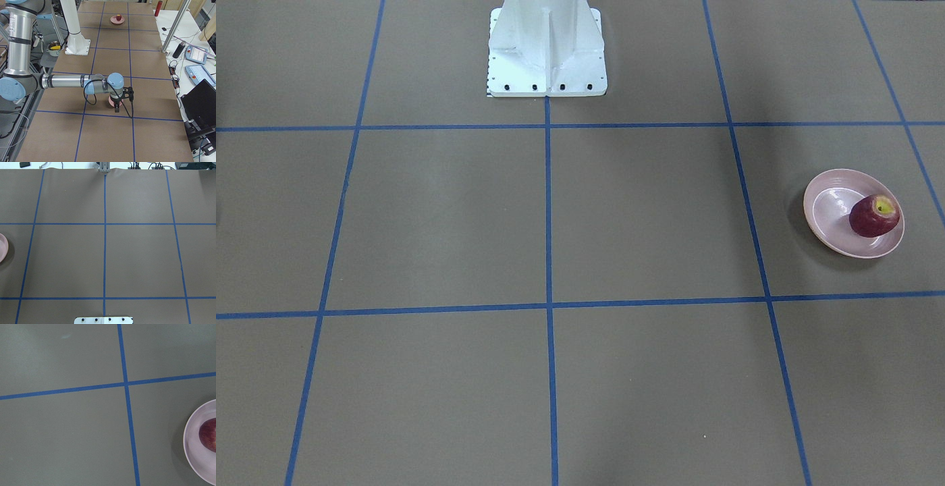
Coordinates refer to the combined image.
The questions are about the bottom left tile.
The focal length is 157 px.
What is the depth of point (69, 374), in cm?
39.7
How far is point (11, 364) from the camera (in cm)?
40.5
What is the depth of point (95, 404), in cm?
38.9
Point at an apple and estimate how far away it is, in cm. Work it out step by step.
Position in the image: (208, 434)
Edges: (207, 420), (207, 448)
Apparent span = 448 − 420 = 28 px
Physical span ≈ 6.0 cm
Distance = focal length × physical span ÷ apparent span = 157 × 6.0 ÷ 28 = 33.6 cm
